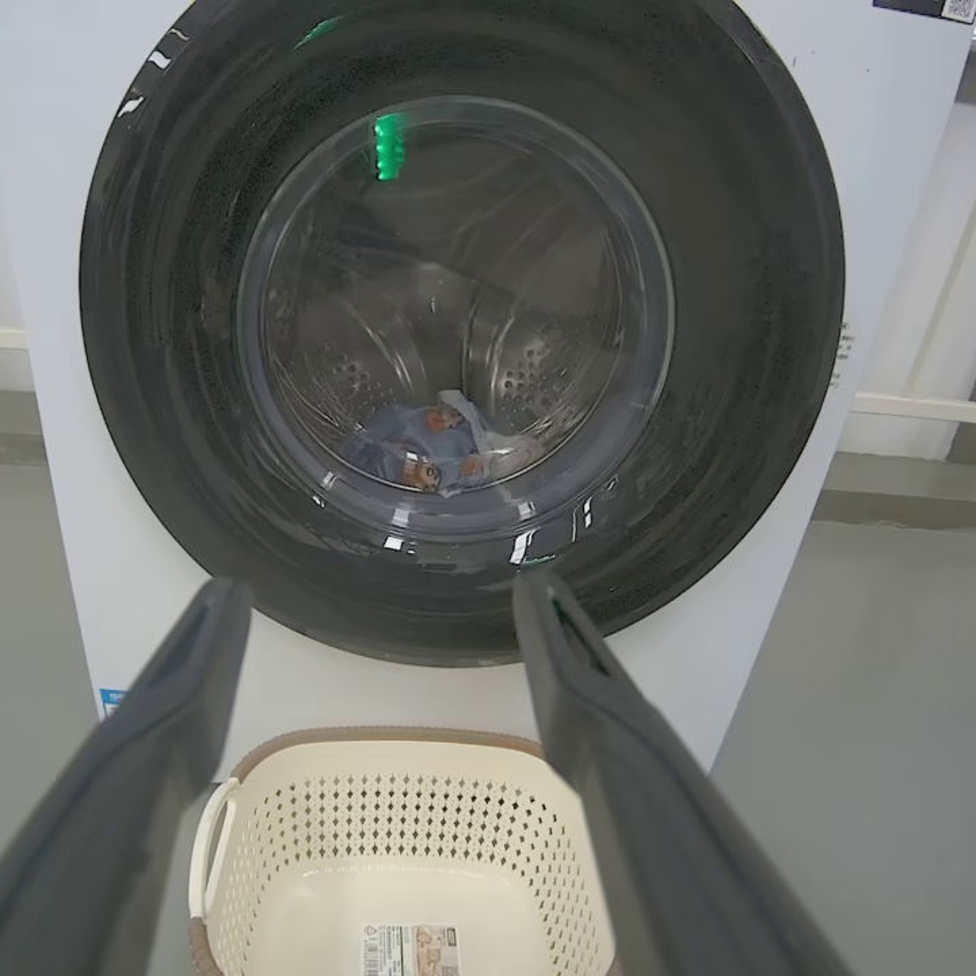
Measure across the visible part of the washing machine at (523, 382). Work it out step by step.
Physical size ≈ 57.1 cm
Endpoints: (35, 382), (856, 382)
Size in pixels = 856 - 35 = 821 px
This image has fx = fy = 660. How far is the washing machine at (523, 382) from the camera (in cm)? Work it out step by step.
Depth = focal length * physical size / size in pixels = 660 * 57.1 / 821 = 45.9 cm
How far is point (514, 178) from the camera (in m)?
0.425
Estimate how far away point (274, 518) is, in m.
0.483
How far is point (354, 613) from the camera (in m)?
0.494
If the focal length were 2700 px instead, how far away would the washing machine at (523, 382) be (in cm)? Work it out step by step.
Depth = focal length * physical size / size in pixels = 2700 * 57.1 / 821 = 187.8 cm
